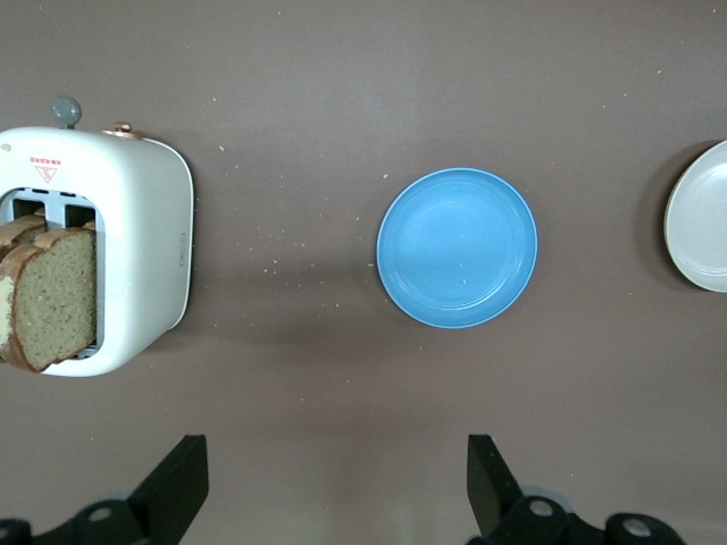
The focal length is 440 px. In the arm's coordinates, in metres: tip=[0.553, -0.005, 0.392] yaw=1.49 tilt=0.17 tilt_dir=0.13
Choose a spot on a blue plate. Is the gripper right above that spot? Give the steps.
Blue plate: at (458, 235)
Where the gripper would land: (347, 246)
Error right in the picture ≈ 0.139 m
Error up in the picture ≈ 0.011 m
Picture right, in the arm's axes = (cos(yaw), sin(yaw)) = (cos(1.49), sin(1.49)) = (0.081, 0.997)
Picture up, in the arm's axes = (-sin(yaw), cos(yaw)) = (-0.997, 0.081)
Move = error right × picture right + error up × picture up = 0.139 × (0.081, 0.997) + 0.011 × (-0.997, 0.081) = (0.000, 0.139) m
New position = tip + move = (0.553, -0.005) + (0.000, 0.139) = (0.553, 0.134) m
Distance to move = √(0.000² + 0.139²) = 0.139 m
Lined up (within 0.02 m)? 0.139 ≥ 0.02, so no
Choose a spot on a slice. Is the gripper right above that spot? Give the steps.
Slice: at (47, 275)
Where the gripper would land: (347, 246)
Error right in the picture ≈ -0.230 m
Error up in the picture ≈ 0.021 m (measured parallel to the ground, though from here the point appears below the landing spot)
Picture right, in the arm's axes = (cos(yaw), sin(yaw)) = (cos(1.49), sin(1.49)) = (0.081, 0.997)
Picture up, in the arm's axes = (-sin(yaw), cos(yaw)) = (-0.997, 0.081)
Move = error right × picture right + error up × picture up = -0.230 × (0.081, 0.997) + 0.021 × (-0.997, 0.081) = (-0.040, -0.228) m
New position = tip + move = (0.553, -0.005) + (-0.040, -0.228) = (0.513, -0.233) m
Distance to move = √((-0.040)² + (-0.228)²) = 0.231 m
Lined up (within 0.02 m)? 0.231 ≥ 0.02, so no
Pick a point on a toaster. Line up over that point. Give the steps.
Toaster: at (117, 178)
Where the gripper would land: (347, 246)
Error right in the picture ≈ -0.191 m
Error up in the picture ≈ 0.093 m
Picture right, in the arm's axes = (cos(yaw), sin(yaw)) = (cos(1.49), sin(1.49)) = (0.081, 0.997)
Picture up, in the arm's axes = (-sin(yaw), cos(yaw)) = (-0.997, 0.081)
Move = error right × picture right + error up × picture up = -0.191 × (0.081, 0.997) + 0.093 × (-0.997, 0.081) = (-0.108, -0.183) m
New position = tip + move = (0.553, -0.005) + (-0.108, -0.183) = (0.445, -0.188) m
Distance to move = √((-0.108)² + (-0.183)²) = 0.212 m
Already lined up (within 0.02 m)? 0.212 ≥ 0.02, so no
